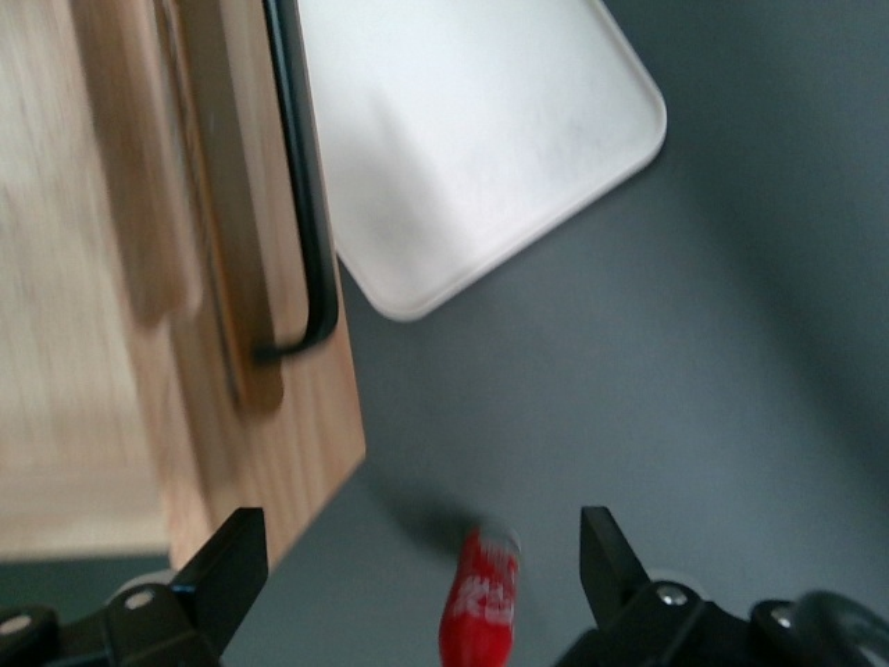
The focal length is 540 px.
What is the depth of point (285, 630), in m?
0.54
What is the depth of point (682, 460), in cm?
43.7
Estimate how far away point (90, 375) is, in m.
0.21
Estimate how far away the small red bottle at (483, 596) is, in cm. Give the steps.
True size ≈ 4.9 cm
Edge pixels: (449, 594), (515, 599)
Size in the image = sqrt((515 - 449)^2 + (599 - 594)^2) = 66 px
Distance from the camera = focal length * true size / size in the image = 540 * 4.9 / 66 = 40.1 cm
